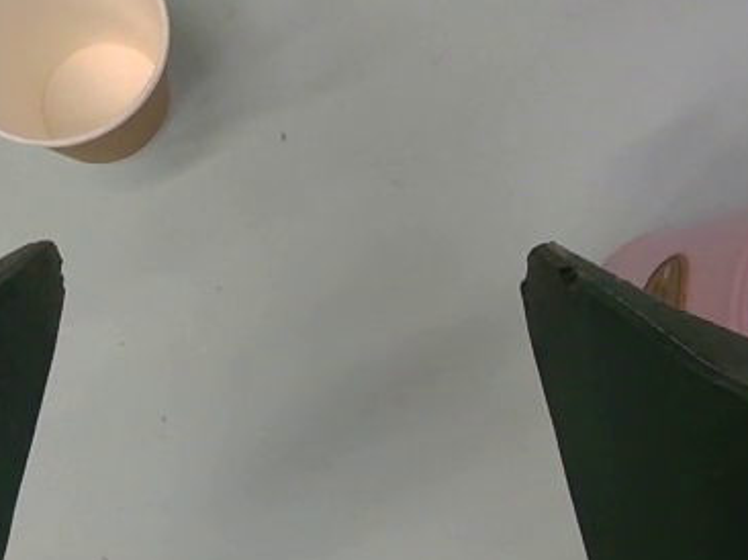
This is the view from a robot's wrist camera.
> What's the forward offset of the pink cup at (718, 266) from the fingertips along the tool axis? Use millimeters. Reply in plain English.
Approximately 58 mm.
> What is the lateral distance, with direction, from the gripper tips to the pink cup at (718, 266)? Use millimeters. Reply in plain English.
About 140 mm right.
